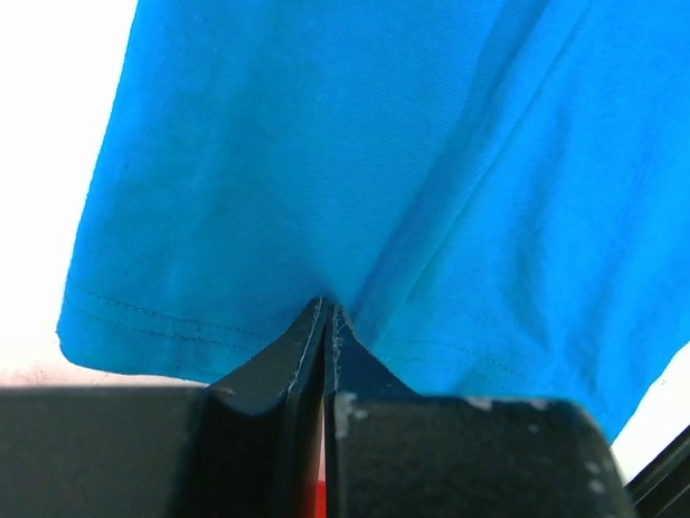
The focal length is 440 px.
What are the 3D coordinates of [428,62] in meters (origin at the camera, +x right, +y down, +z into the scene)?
(0.022, -0.051, 0.115)

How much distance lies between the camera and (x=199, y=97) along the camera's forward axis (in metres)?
0.110

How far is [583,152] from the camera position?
13.3 cm

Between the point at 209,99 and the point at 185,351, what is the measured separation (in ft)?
0.253

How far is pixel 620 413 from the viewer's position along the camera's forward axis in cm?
17.8

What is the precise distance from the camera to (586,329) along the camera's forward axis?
0.161m

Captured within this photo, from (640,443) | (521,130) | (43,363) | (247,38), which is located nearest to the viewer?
(247,38)

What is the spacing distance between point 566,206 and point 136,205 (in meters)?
0.128

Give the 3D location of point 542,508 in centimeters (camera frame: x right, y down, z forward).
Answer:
(1.3, 1.6, 2.8)

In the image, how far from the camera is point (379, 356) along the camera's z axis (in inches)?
6.02

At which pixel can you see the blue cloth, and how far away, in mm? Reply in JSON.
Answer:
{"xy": [322, 157], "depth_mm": 122}

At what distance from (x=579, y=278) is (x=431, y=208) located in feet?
0.208

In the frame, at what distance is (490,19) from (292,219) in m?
0.074

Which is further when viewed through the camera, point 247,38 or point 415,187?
point 415,187

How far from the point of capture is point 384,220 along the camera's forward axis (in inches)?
5.26

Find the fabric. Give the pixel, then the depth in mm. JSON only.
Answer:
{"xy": [311, 241], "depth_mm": 132}

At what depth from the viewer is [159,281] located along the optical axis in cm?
13.0

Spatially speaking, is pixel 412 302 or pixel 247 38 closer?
pixel 247 38

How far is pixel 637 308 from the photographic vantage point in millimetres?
160
